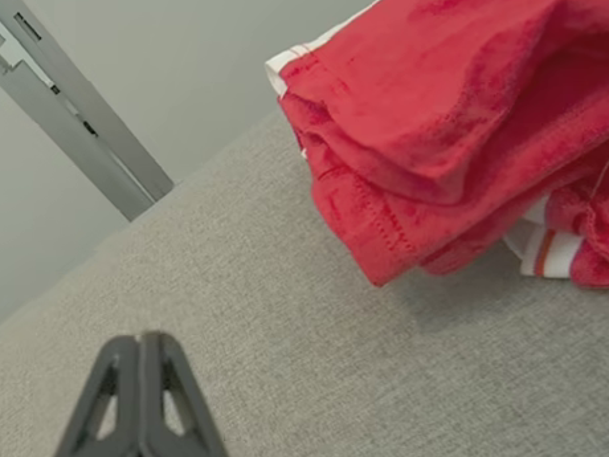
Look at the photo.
The nearer to the camera, of the spot at pixel x=323, y=330 and the spot at pixel x=28, y=227, is the spot at pixel x=323, y=330.
Measured point to point, the spot at pixel x=319, y=73 and the spot at pixel x=105, y=35 are forty-seven centimetres apart.
The spot at pixel x=105, y=35 is at a depth of seventy centimetres.
Taking depth into account, the spot at pixel x=334, y=168 and the spot at pixel x=323, y=330 are seven centimetres apart.
For the spot at pixel x=319, y=73 versus the spot at pixel x=8, y=147, the deeper object is the spot at pixel x=8, y=147.
From the viewpoint of this photo, the spot at pixel x=334, y=168 is twenty-five centimetres away.
The distance separating the spot at pixel x=405, y=388 and the spot at pixel x=28, y=227 is roughly sixty-three centimetres.
